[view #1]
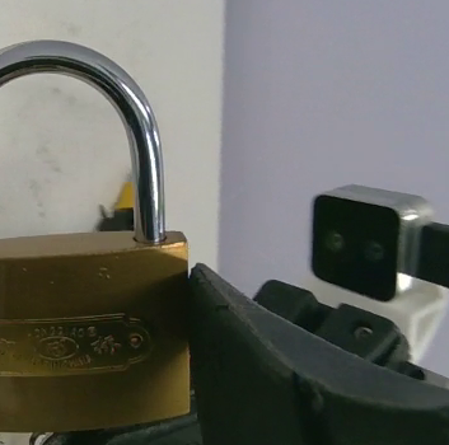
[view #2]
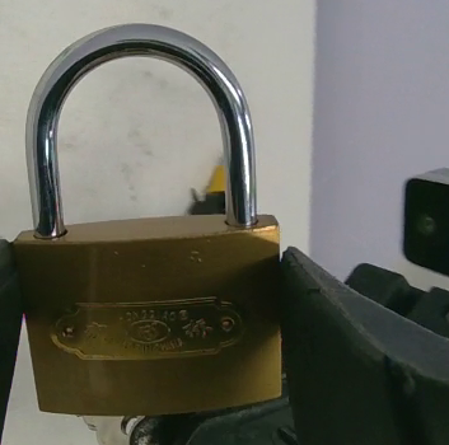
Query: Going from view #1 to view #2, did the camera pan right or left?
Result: left
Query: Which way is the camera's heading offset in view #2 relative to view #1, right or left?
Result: left
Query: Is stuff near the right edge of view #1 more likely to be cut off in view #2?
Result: yes
